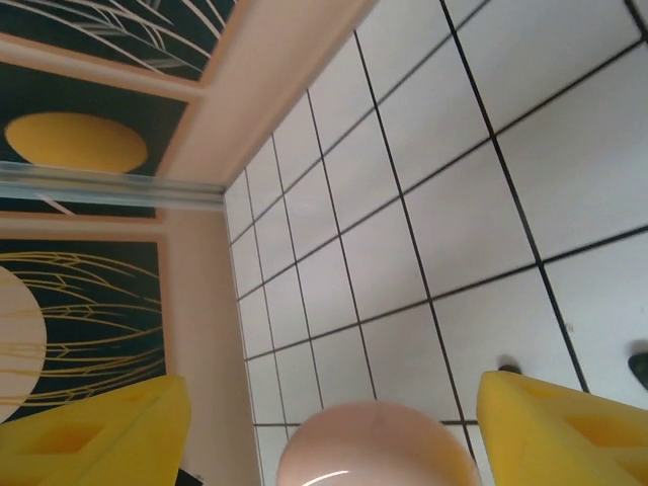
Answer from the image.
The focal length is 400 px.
point column 323, row 428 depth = 9.6 cm.
point column 311, row 298 depth (from camera) = 49.7 cm.
point column 146, row 460 distance to camera = 7.4 cm.
closer to viewer point column 412, row 76 vs point column 362, row 109 = Point column 412, row 76.
distance from camera to point column 232, row 289 = 74.8 cm.
point column 25, row 448 camera depth = 6.2 cm.
